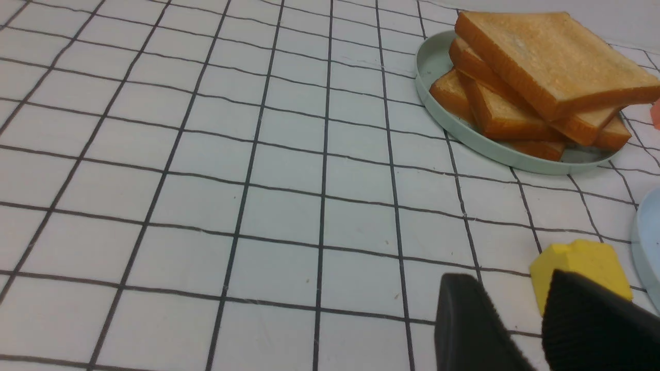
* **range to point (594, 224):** 32.4 centimeters
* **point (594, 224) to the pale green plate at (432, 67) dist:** 18.3 centimeters
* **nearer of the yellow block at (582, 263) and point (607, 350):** point (607, 350)
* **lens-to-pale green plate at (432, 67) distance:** 41.1 centimeters
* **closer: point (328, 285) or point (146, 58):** point (328, 285)
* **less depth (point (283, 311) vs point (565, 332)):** point (565, 332)
